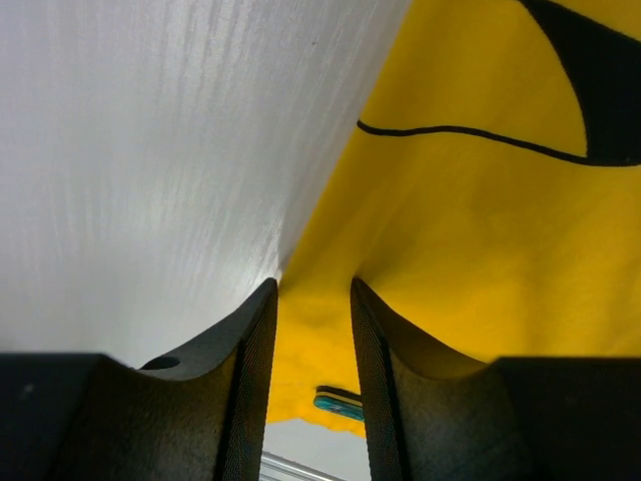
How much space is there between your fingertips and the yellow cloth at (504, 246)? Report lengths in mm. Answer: 69
